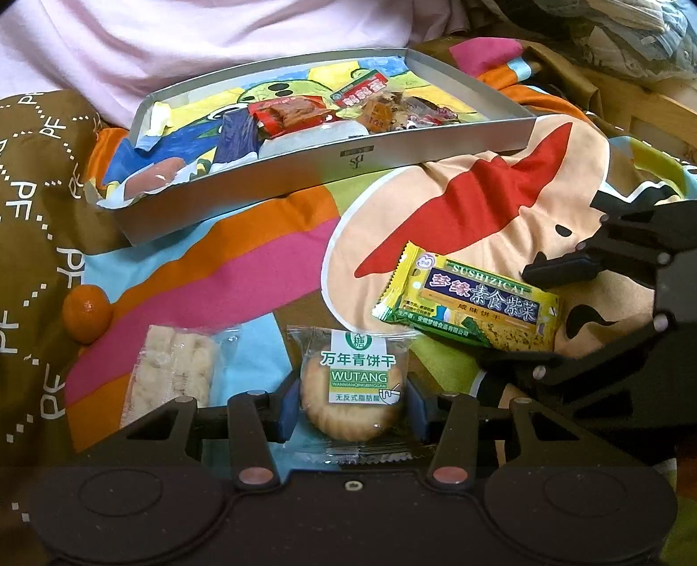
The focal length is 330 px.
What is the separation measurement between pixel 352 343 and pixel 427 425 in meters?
0.05

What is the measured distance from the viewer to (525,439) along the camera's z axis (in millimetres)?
66

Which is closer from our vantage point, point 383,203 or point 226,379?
point 226,379

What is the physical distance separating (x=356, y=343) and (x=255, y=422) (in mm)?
69

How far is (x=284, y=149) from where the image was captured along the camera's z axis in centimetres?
21.7

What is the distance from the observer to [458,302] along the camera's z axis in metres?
0.18

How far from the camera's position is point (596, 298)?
160 mm

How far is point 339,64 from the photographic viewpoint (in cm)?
36.7

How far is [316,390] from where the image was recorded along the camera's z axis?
12.9 centimetres

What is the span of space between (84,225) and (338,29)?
416 mm

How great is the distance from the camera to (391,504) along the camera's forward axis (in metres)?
0.05

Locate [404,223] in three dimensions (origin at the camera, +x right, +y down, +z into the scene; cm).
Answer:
(3.7, -3.9, 21.4)

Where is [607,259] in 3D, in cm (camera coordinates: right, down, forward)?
(13.8, -1.5, 13.7)

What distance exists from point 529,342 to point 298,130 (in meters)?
0.21

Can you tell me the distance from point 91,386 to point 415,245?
0.21 metres

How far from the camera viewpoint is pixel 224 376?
148mm

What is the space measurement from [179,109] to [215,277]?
284 mm

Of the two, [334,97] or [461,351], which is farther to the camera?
[334,97]

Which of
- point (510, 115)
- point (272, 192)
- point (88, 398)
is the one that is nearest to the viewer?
point (88, 398)

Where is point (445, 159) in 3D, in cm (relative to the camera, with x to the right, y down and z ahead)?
(7.6, -9.8, 24.2)

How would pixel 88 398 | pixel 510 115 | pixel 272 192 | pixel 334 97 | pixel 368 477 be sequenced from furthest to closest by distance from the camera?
pixel 334 97, pixel 510 115, pixel 272 192, pixel 88 398, pixel 368 477

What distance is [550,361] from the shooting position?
0.13 m
